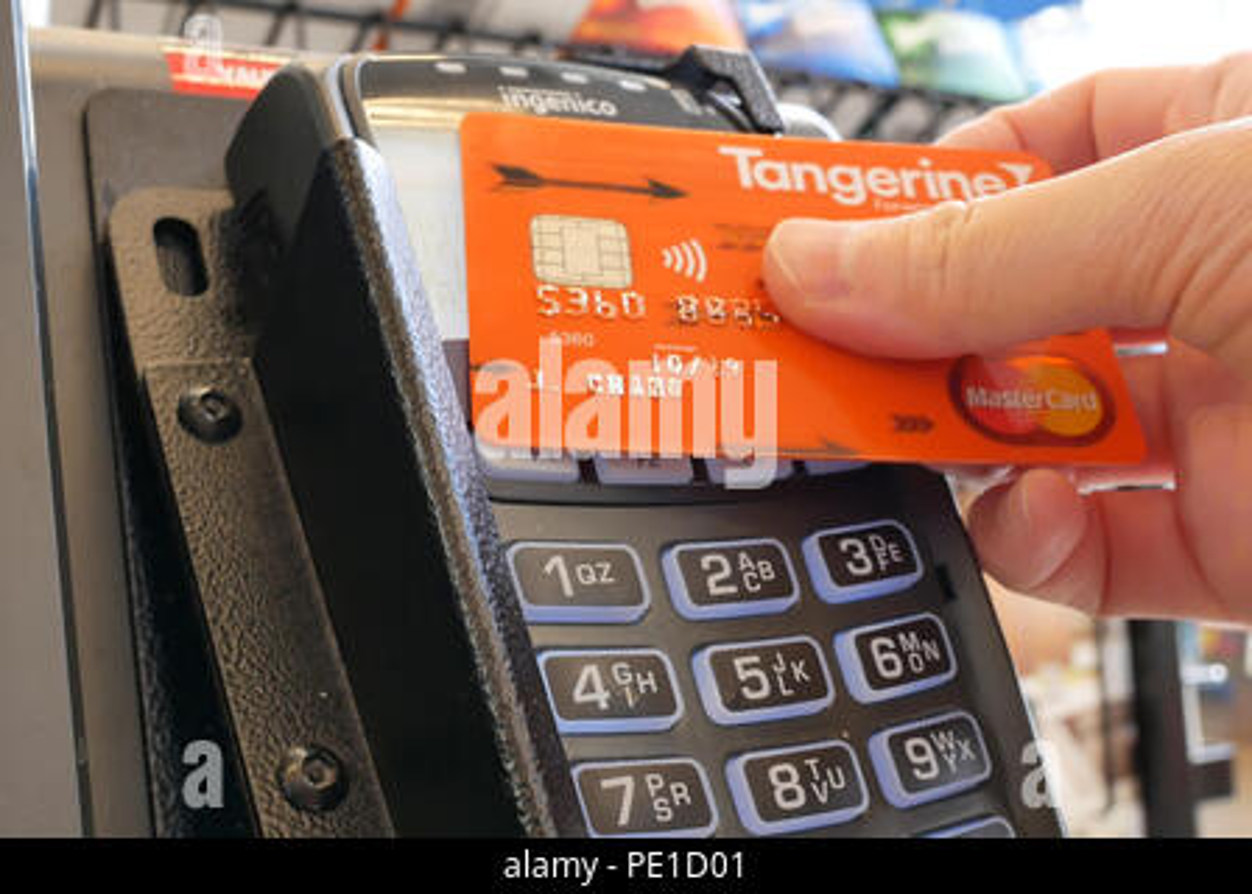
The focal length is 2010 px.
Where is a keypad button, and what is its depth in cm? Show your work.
Location: (646, 800)
Edge pixels: (579, 792), (714, 805)
Span in the image = sqrt((714 - 579)**2 + (805 - 792)**2) = 136 px
Physical span ~ 1.6 cm
Depth = focal length * physical span / span in the image = 2010 * 1.6 / 136 = 23.6 cm
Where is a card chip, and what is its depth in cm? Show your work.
Location: (579, 252)
Edge pixels: (532, 241), (630, 261)
Span in the image = sqrt((630 - 532)**2 + (261 - 241)**2) = 100 px
Physical span ~ 1.3 cm
Depth = focal length * physical span / span in the image = 2010 * 1.3 / 100 = 26.1 cm
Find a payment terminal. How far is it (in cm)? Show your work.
Location: (582, 551)
Edge pixels: (230, 149), (934, 836)
Span in the image = sqrt((934 - 230)**2 + (836 - 149)**2) = 984 px
Physical span ~ 11.8 cm
Depth = focal length * physical span / span in the image = 2010 * 11.8 / 984 = 24.1 cm
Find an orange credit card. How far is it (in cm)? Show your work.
Location: (702, 319)
Edge pixels: (468, 241), (1127, 403)
Span in the image = sqrt((1127 - 468)**2 + (403 - 241)**2) = 679 px
Physical span ~ 8.8 cm
Depth = focal length * physical span / span in the image = 2010 * 8.8 / 679 = 26.1 cm
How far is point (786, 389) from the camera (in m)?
0.261
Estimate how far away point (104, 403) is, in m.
0.248
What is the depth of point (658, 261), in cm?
26.0
